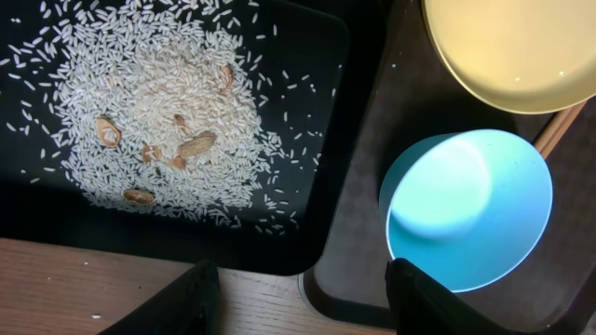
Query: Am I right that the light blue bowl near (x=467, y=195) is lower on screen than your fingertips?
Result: No.
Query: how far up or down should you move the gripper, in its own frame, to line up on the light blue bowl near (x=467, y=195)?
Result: Down 6 centimeters.
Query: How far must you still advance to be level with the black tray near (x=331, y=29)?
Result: 15 centimeters.
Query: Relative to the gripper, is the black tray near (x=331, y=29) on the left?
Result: No.
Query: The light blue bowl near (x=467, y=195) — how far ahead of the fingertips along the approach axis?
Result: 14 centimeters.
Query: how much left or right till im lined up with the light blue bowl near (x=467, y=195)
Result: Right 14 centimeters.
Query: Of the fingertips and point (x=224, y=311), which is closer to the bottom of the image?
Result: Point (x=224, y=311).
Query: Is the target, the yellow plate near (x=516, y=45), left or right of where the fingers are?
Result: Right.
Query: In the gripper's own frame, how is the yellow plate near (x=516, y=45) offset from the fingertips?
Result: Right 16 centimeters / up 6 centimeters / forward 17 centimeters.
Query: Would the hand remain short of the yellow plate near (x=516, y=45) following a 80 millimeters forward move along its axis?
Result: Yes.
